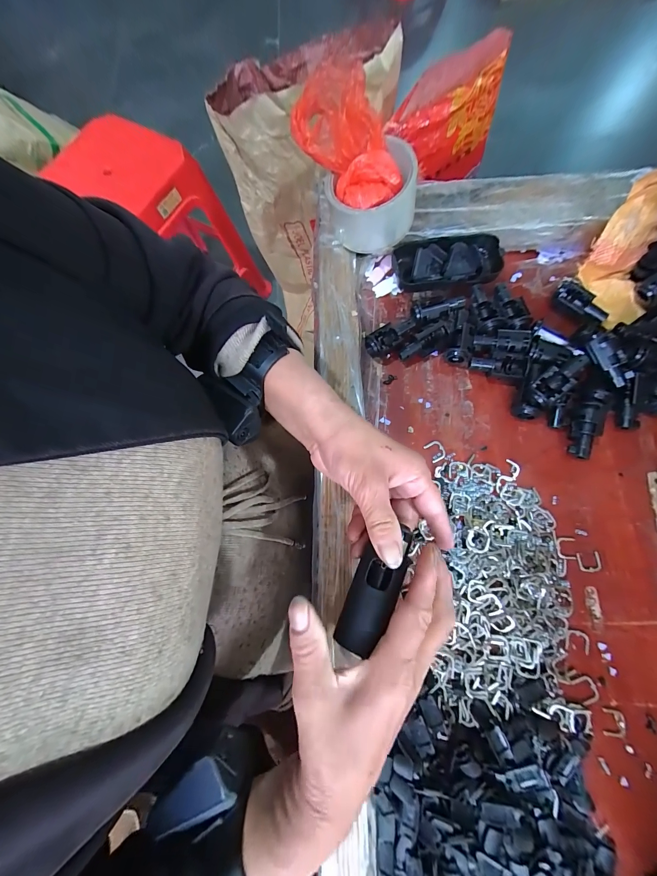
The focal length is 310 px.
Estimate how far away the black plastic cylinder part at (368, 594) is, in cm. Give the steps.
Edges: (403, 529), (358, 658)
Real size: about 8.7 cm
Apparent size = sqrt((403 - 358)^2 + (658 - 529)^2) = 137 px
Distance from the camera = focal length * real size / apparent size = 310 * 8.7 / 137 = 19.7 cm
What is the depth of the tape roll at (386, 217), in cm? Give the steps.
Edges: (386, 135), (385, 253)
Real size: about 12.0 cm
Apparent size = sqrt((386 - 385)^2 + (253 - 135)^2) = 118 px
Distance from the camera = focal length * real size / apparent size = 310 * 12.0 / 118 = 31.5 cm
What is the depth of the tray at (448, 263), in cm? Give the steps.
Edges: (394, 271), (502, 254)
Real size: about 11.6 cm
Apparent size = sqrt((502 - 394)^2 + (271 - 254)^2) = 109 px
Distance from the camera = focal length * real size / apparent size = 310 * 11.6 / 109 = 33.0 cm
